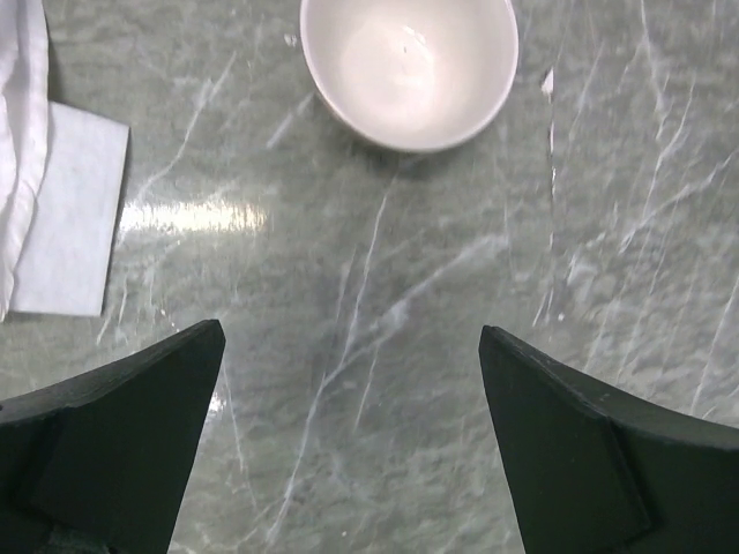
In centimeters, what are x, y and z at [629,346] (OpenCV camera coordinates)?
(19.6, 5.0, 33.5)

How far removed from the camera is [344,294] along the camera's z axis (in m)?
0.285

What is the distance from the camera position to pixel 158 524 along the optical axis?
10.7cm

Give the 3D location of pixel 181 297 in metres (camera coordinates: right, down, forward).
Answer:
(-0.109, 0.010, 0.264)

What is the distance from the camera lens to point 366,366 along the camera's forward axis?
291 mm

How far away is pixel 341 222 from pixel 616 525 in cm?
23.3

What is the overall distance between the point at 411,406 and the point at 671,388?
0.692 ft

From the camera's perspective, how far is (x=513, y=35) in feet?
0.774

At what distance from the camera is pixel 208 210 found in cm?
26.5

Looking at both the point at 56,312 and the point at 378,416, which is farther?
the point at 378,416

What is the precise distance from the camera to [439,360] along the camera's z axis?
30.2 cm

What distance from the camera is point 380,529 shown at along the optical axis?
0.978 feet

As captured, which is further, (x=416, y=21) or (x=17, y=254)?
(x=416, y=21)

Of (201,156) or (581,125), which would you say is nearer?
(201,156)

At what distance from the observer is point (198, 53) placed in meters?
0.260

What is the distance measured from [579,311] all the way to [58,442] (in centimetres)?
32.3

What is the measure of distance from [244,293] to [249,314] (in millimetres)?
13

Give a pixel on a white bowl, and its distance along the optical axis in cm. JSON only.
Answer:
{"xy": [410, 64], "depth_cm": 28.0}
